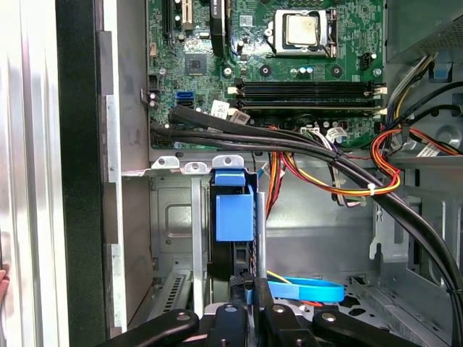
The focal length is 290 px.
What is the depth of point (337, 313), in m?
0.105
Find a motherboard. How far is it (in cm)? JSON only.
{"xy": [278, 61], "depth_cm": 29.4}
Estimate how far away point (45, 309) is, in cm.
31.8
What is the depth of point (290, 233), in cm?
31.8
